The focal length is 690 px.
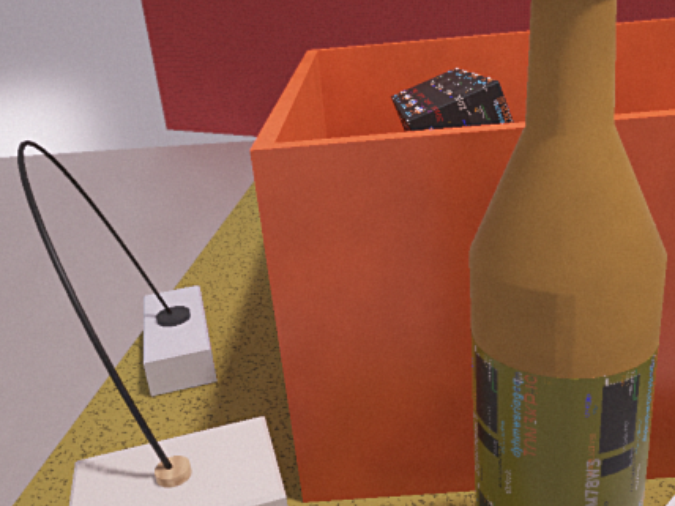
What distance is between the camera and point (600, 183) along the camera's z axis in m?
0.24

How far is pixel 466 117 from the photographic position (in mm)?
475

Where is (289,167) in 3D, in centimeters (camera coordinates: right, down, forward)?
(-2.3, -4.2, 34.0)

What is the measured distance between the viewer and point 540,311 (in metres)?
0.25

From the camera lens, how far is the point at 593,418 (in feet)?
0.86

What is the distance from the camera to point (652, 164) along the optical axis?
333 millimetres

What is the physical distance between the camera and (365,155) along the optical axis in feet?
1.10

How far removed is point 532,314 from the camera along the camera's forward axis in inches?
9.90

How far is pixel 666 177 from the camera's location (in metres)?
0.34

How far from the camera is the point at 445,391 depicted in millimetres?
388
